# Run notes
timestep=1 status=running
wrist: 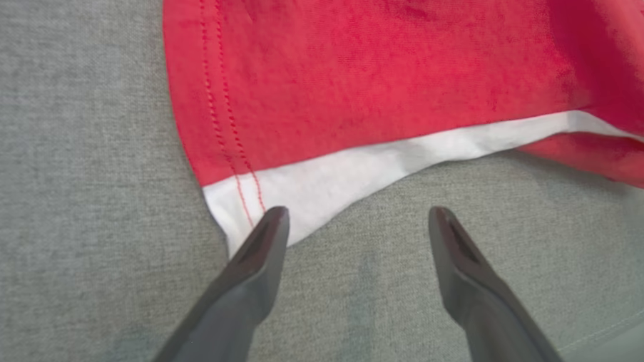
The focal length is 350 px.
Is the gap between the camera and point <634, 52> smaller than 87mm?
No.
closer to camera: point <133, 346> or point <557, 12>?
Point <133, 346>.
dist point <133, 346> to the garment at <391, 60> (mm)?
About 125mm.
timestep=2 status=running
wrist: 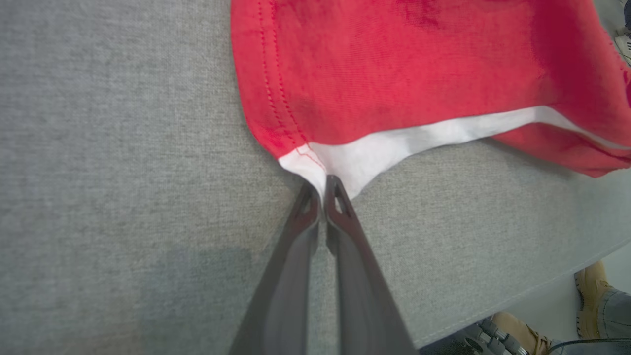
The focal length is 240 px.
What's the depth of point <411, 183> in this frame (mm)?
About 128mm.
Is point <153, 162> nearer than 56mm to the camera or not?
No.
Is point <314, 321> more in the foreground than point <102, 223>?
No.
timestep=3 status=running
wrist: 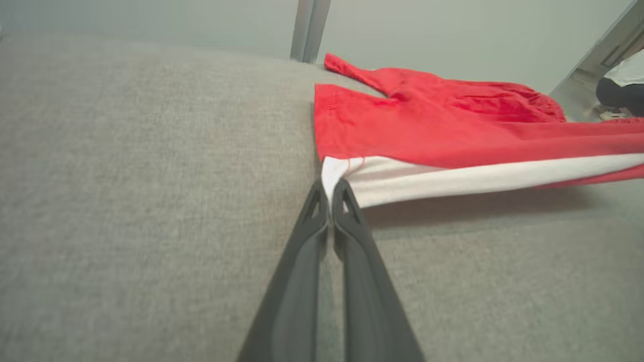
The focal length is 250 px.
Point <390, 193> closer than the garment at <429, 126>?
Yes.
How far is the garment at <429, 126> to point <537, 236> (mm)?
About 108mm.
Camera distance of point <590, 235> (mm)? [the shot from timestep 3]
About 181mm.
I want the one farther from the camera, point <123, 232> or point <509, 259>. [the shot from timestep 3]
Point <509, 259>.
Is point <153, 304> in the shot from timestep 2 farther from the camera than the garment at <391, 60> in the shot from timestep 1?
No.
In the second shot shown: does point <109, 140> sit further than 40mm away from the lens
Yes.
